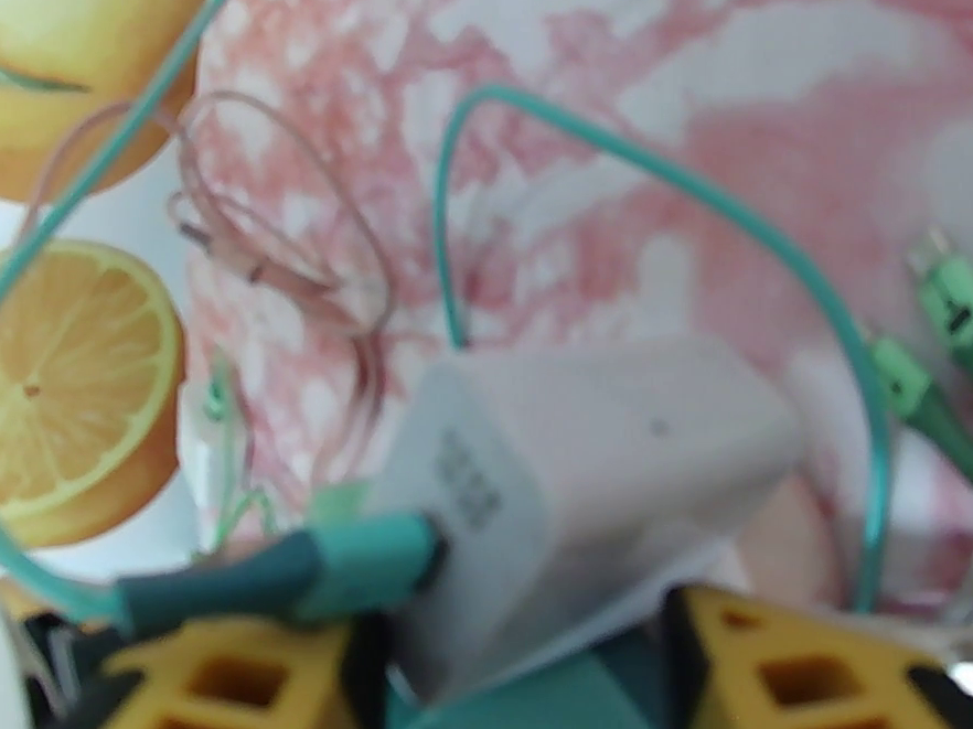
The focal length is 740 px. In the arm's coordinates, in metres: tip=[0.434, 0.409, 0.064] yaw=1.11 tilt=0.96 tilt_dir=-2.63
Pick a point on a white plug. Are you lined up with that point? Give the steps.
White plug: at (594, 448)
Going straight down, the gripper lands at: (544, 631)
Offset right in the image: about 0.008 m
Offset up in the image: about 0.027 m
Image right, in the arm's axes = (cos(yaw), sin(yaw)) = (cos(1.11), sin(1.11)) = (0.445, 0.896)
Image up, in the arm's axes = (-sin(yaw), cos(yaw)) = (-0.896, 0.445)
Move = offset right * image right + offset up * image up = 0.008 * (0.445, 0.896) + 0.027 * (-0.896, 0.445) = (-0.021, 0.019) m
Target = tip + move = (0.434, 0.409) + (-0.021, 0.019) = (0.413, 0.428) m
Length of the move = sqrt((-0.021)^2 + 0.019^2) = 0.028 m
Lined up (within 0.02 m)? 0.028 >= 0.02, so no
